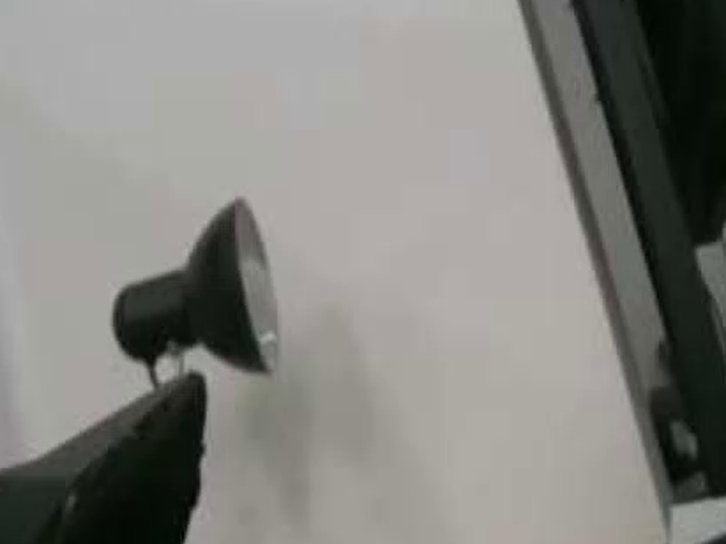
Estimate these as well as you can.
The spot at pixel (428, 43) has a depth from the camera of 93.0 centimetres.
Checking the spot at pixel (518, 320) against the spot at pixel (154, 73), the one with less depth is the spot at pixel (518, 320).
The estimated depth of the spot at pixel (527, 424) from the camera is 87.2 centimetres.
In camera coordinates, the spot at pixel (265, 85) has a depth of 99.9 centimetres.
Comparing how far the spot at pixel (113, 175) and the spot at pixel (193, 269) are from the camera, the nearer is the spot at pixel (193, 269).
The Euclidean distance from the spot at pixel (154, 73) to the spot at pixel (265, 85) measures 14.5 centimetres.
